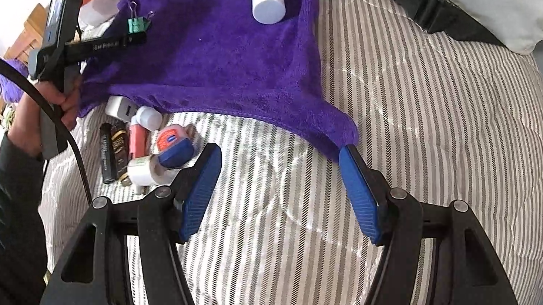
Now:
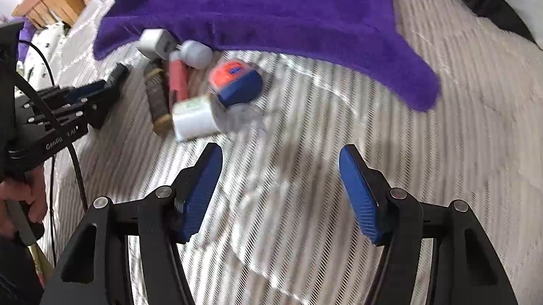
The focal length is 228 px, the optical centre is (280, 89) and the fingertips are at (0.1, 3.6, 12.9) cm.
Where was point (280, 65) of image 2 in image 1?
[213, 124]
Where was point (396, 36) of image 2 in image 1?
[307, 95]
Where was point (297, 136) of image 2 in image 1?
[226, 188]
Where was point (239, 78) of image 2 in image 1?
[174, 145]
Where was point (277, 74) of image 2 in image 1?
[210, 134]
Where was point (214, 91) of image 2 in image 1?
[156, 155]
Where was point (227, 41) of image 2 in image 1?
[171, 107]
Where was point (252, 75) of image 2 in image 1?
[184, 143]
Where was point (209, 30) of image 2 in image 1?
[154, 99]
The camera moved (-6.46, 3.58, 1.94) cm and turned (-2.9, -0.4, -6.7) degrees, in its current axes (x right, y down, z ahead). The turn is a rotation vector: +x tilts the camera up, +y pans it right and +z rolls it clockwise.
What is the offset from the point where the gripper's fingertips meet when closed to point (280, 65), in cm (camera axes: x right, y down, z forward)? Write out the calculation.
In image 1: (213, 124)
Lens distortion: small
Corrected for the turn = (213, 124) rotated by (2.9, 0.4, 6.7) degrees = (212, 104)
Disparity in x = 212 - 280 = -68 px
Pixels from centre = 212 - 280 = -68 px
Depth = (focal length * move right - pixels from centre * move ahead) / disparity = (228 * (-6.46) - (-68) * 1.94) / (-68) = (-1472.88 - (-131.92)) / (-68) = -1340.96 / (-68) = 19.7 cm
Right of the camera = (x - centre x) * depth / focal length = (280 - 280) * 19.7 / 228 = 0.0 cm
Down from the camera = (y - centre y) * depth / focal length = (65 - 89) * 19.7 / 228 = -2.1 cm
From the fingertips = (right, down, depth) - fingertips = (0.0, -2.1, 19.7) - (0.1, 3.6, 12.9) = (-0.1, -5.7, 6.8) cm
Between the fingers? no
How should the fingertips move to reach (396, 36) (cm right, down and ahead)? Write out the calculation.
In image 1: (307, 95)
Lens distortion: too large to triangulate
Depth: about 14.2 cm
Right of the camera: about 8.1 cm
Down from the camera: about -3.7 cm
From the fingertips = (right, down, depth) - fingertips = (8.1, -3.7, 14.2) - (0.1, 3.6, 12.9) = (8.0, -7.3, 1.3) cm
Between the fingers? no
